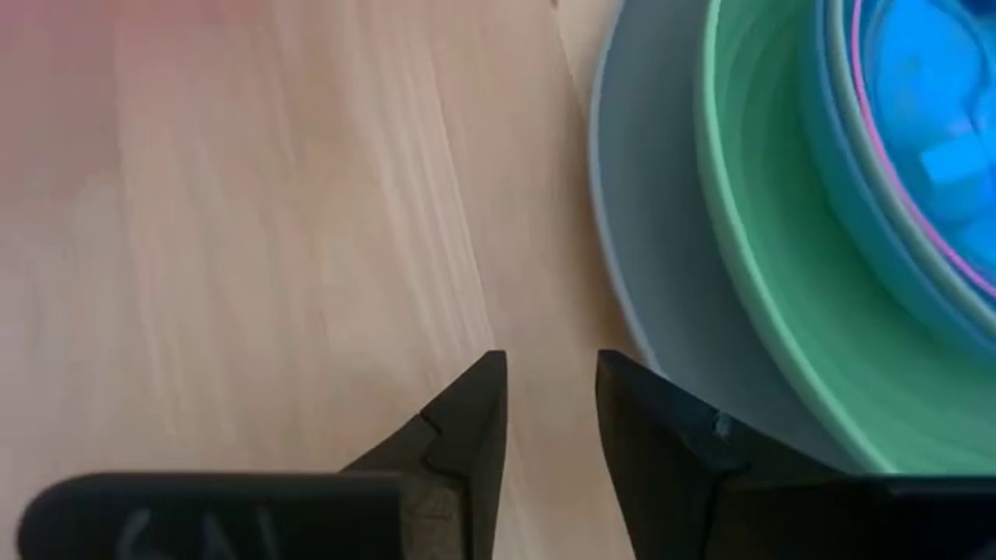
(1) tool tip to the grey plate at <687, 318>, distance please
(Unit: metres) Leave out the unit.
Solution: 0.050
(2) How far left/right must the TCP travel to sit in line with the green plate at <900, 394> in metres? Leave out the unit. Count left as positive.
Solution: -0.099
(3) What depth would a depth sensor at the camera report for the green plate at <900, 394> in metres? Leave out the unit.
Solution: 0.136
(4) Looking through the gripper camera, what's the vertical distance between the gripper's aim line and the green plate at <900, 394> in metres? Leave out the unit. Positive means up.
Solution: -0.020
